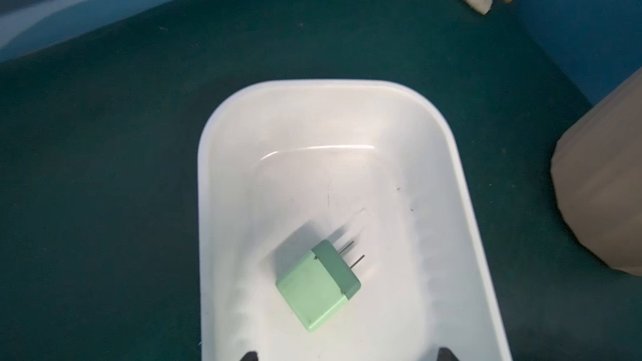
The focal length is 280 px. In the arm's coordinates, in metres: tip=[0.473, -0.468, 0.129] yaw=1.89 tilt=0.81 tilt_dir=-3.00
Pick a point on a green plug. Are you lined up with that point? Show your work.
Green plug: pixel (317, 292)
Going straight down, the gripper lands at: (323, 320)
Error right in the image ≈ -0.004 m
Error up in the image ≈ 0.015 m
Image right, in the arm's axes = (cos(yaw), sin(yaw)) = (cos(1.89), sin(1.89)) = (-0.314, 0.949)
Image up, in the arm's axes = (-sin(yaw), cos(yaw)) = (-0.949, -0.314)
Move = error right · image right + error up · image up = -0.004 · (-0.314, 0.949) + 0.015 · (-0.949, -0.314) = (-0.013, -0.009) m
Goal = tip + move = (0.473, -0.468) + (-0.013, -0.009) = (0.460, -0.477) m
Distance to move = √((-0.013)² + (-0.009)²) = 0.016 m
Lined up (within 0.02 m)? 0.016 < 0.02, so yes
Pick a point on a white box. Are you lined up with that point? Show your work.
White box: pixel (214, 229)
Going straight down, the gripper lands at: (323, 320)
Error right in the image ≈ -0.063 m
Error up in the image ≈ 0.047 m
Image right, in the arm's axes = (cos(yaw), sin(yaw)) = (cos(1.89), sin(1.89)) = (-0.314, 0.949)
Image up, in the arm's axes = (-sin(yaw), cos(yaw)) = (-0.949, -0.314)
Move = error right · image right + error up · image up = -0.063 · (-0.314, 0.949) + 0.047 · (-0.949, -0.314) = (-0.025, -0.075) m
Goal = tip + move = (0.473, -0.468) + (-0.025, -0.075) = (0.448, -0.543) m
Distance to move = √((-0.025)² + (-0.075)²) = 0.079 m
Lined up (within 0.02 m)? 0.079 ≥ 0.02, so no
